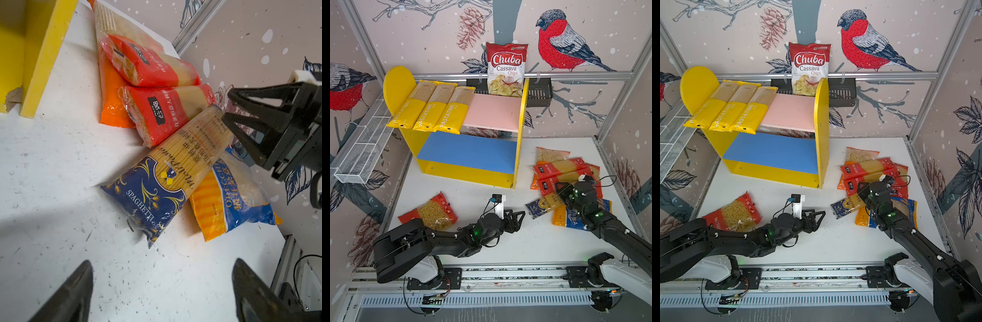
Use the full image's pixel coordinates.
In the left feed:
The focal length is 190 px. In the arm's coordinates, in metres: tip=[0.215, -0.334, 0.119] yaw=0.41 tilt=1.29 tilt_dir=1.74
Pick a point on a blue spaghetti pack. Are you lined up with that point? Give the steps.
Blue spaghetti pack: pixel (164, 174)
Going straight down, the gripper lands at: (72, 300)
Offset right in the picture ~ 0.060 m
Offset up in the picture ~ 0.121 m
Picture right, in the arm's axes = (cos(yaw), sin(yaw)) = (cos(0.41), sin(0.41)) = (0.917, 0.399)
Picture up, in the arm's axes = (-sin(yaw), cos(yaw)) = (-0.399, 0.917)
Move = offset right * picture right + offset up * picture up = 0.060 * (0.917, 0.399) + 0.121 * (-0.399, 0.917) = (0.007, 0.135) m
Goal = tip + move = (0.215, -0.334) + (0.007, 0.135) = (0.222, -0.199) m
Length of the move = sqrt(0.007**2 + 0.135**2) = 0.135 m
Lined up (within 0.02 m)? 0.135 >= 0.02, so no
